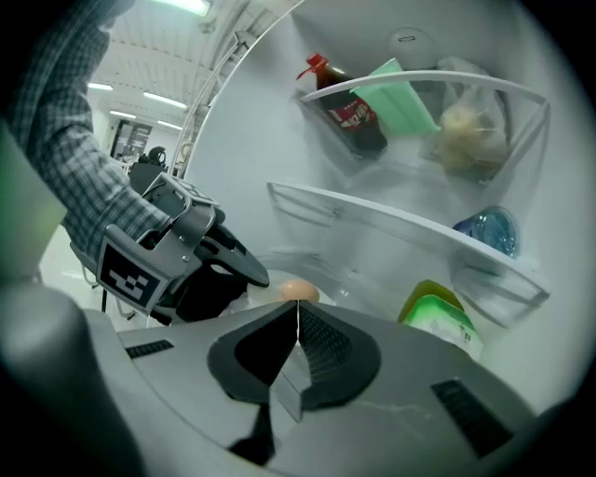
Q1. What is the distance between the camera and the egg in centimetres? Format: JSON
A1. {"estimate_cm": 18.9}

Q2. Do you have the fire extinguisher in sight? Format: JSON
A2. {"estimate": false}

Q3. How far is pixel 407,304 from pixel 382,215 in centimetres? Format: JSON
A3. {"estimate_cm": 24.4}

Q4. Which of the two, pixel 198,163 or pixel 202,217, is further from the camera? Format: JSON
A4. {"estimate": "pixel 198,163"}

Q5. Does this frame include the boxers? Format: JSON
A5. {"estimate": false}

